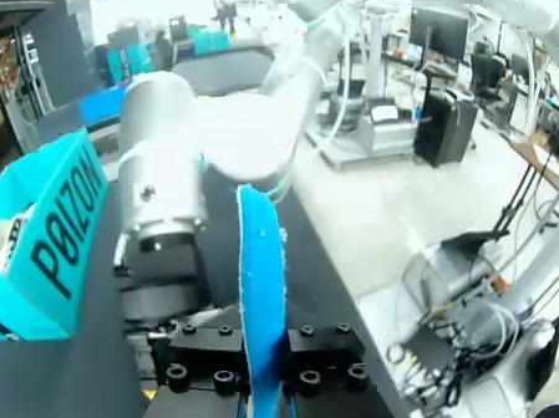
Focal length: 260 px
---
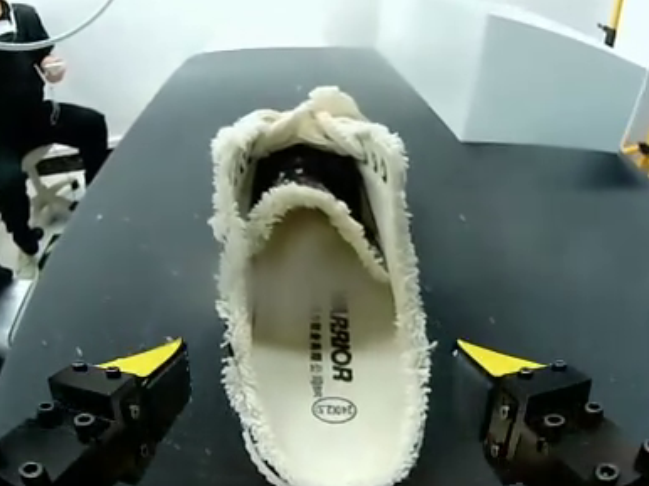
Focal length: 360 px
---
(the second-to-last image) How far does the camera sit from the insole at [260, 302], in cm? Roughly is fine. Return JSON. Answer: {"answer_cm": 8}
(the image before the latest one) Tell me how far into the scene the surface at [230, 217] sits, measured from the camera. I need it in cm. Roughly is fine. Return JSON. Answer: {"answer_cm": 46}
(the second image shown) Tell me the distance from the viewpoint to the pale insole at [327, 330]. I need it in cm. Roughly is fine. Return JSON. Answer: {"answer_cm": 14}
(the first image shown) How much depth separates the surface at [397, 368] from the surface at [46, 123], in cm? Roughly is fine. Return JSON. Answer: {"answer_cm": 22}
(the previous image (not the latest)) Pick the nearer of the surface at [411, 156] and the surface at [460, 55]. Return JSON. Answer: {"answer": "surface at [460, 55]"}
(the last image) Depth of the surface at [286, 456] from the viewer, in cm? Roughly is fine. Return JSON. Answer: {"answer_cm": 10}
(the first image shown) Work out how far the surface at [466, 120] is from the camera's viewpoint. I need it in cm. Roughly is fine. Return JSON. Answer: {"answer_cm": 166}
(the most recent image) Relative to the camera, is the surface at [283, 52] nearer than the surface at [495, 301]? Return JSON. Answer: {"answer": false}
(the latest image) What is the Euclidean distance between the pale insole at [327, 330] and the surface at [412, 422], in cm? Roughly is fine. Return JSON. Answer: {"answer_cm": 5}
